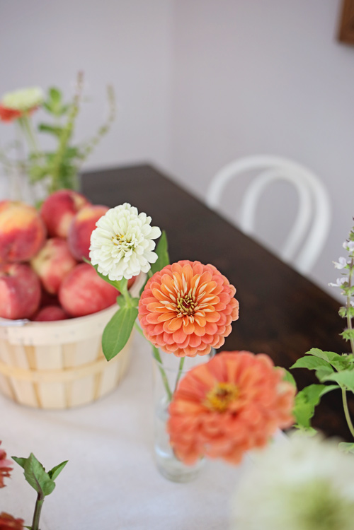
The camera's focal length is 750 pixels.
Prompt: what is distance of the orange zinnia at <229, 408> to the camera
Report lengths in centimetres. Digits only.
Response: 56.1

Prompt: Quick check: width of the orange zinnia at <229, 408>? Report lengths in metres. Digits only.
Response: 0.096

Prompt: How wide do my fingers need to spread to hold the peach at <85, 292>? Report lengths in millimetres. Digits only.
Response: 72

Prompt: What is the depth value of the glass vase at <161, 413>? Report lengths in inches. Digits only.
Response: 33.5

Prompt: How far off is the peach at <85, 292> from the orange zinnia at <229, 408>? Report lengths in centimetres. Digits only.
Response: 38.2

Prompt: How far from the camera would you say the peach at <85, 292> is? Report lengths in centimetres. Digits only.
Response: 90.5

